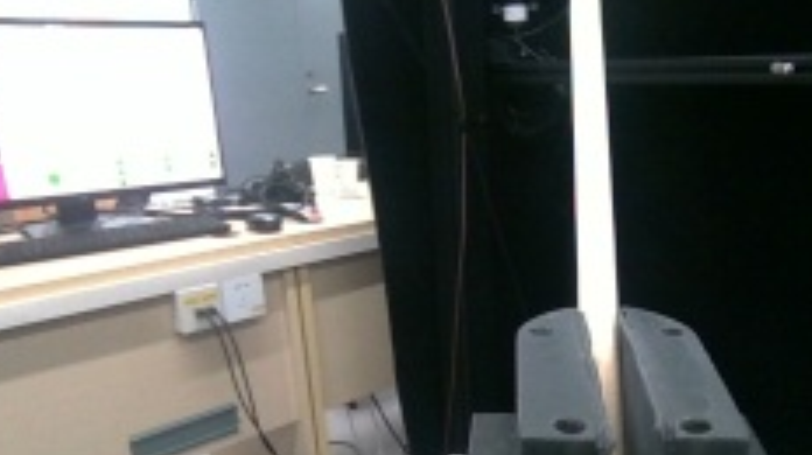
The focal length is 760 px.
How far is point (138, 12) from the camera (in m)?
3.802
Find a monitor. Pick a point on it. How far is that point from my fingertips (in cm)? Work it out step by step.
Where the fingertips would meet: pixel (587, 383), depth: about 11.4 cm
Monitor: pixel (33, 113), depth: about 150.1 cm
Forward = object depth - fingertip depth = 150.1 - 11.4 = 138.7 cm
Right of the fingertips: about -98.4 cm
Down from the fingertips: about -44.4 cm
Straight-line distance = sqrt(forward^2 + right^2 + down^2) = sqrt(138.7^2 + (-98.4)^2 + (-44.4)^2) = 175.8 cm
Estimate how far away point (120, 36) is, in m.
1.576
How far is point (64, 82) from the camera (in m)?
1.525
